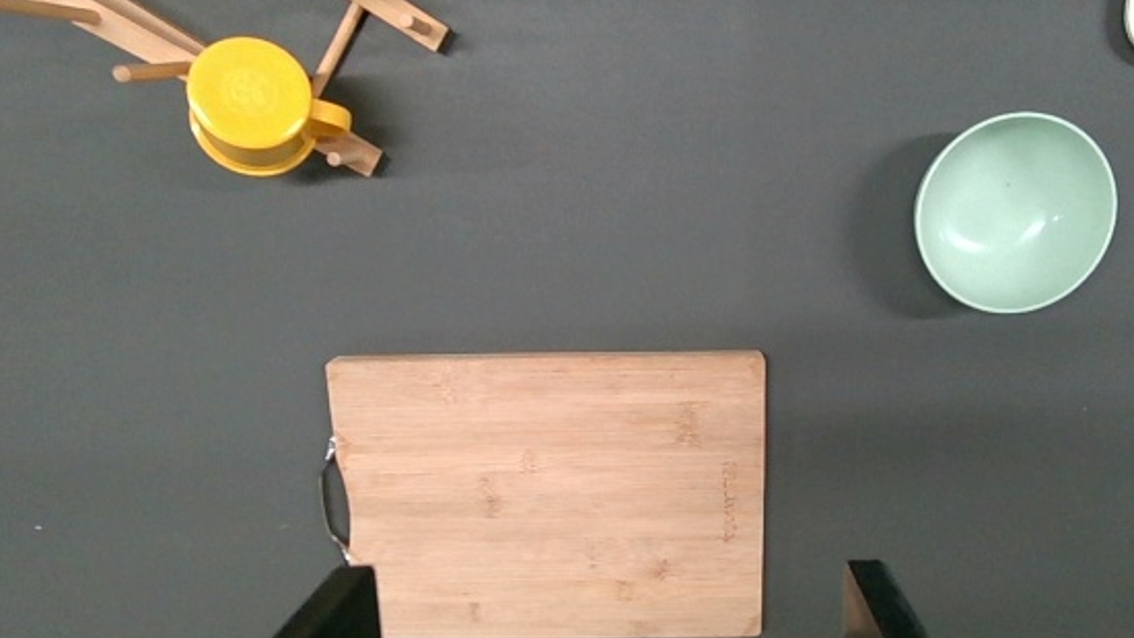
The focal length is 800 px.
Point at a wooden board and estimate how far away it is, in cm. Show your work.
Location: (573, 494)
Edges: (349, 497), (763, 494)
Size in pixels = √((763 - 349)² + (497 - 494)²) = 414 px
Real size ≈ 32.5 cm
Depth = focal length · real size / size in pixels = 800 · 32.5 / 414 = 62.8 cm
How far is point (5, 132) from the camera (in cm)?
57.4
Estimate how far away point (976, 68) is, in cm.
56.1
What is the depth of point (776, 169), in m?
0.578
